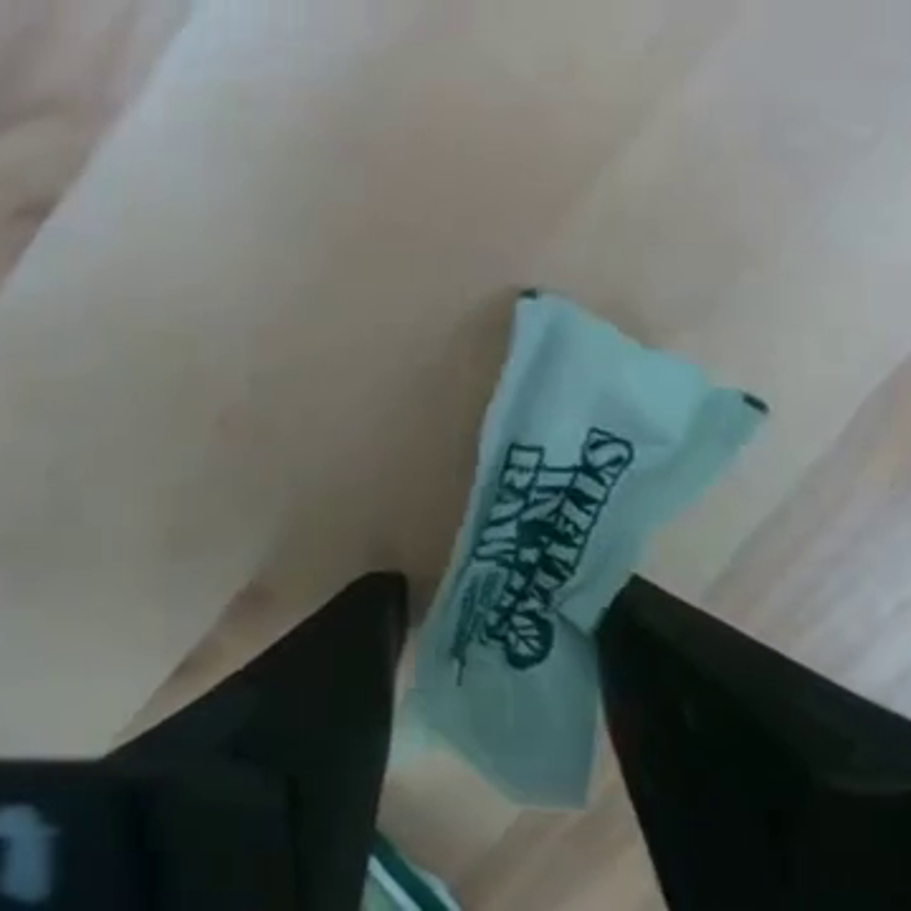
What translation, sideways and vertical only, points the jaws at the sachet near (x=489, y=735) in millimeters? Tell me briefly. The offset is 2mm left and 8mm down.
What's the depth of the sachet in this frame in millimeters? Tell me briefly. The sachet sits about 97mm away.
